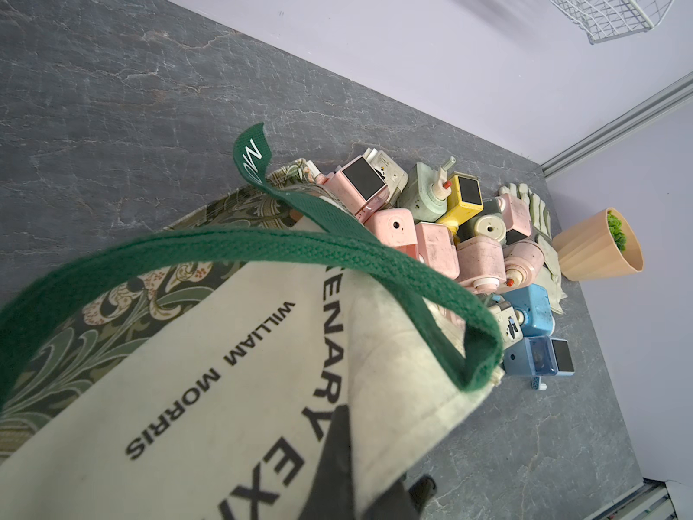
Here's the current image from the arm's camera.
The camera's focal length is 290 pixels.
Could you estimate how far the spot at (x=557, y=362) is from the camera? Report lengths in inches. Approx. 17.1 inches
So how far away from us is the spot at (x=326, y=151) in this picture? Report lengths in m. Approx. 0.447 meters
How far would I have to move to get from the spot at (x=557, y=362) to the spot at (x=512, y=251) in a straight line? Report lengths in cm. Approx. 17.1 centimeters
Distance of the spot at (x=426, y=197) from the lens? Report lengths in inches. Approx. 15.9 inches
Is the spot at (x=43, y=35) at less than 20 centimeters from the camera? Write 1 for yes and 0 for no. 0
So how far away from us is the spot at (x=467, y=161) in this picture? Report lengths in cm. Approx. 63.1 centimeters
